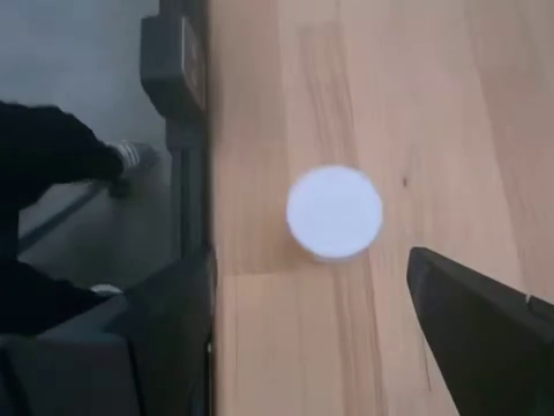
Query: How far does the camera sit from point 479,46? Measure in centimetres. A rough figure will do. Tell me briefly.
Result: In this image, the depth of point 479,46 is roughly 28 cm.
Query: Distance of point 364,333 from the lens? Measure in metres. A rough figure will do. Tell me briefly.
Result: Point 364,333 is at a depth of 0.23 m.
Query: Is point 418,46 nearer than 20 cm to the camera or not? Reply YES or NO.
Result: NO
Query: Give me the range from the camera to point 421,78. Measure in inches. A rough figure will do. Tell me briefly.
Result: Measured from the camera, point 421,78 is 11 in away.
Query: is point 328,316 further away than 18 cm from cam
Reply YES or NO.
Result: YES
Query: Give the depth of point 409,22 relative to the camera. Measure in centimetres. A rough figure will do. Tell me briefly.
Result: Point 409,22 is at a depth of 28 cm.
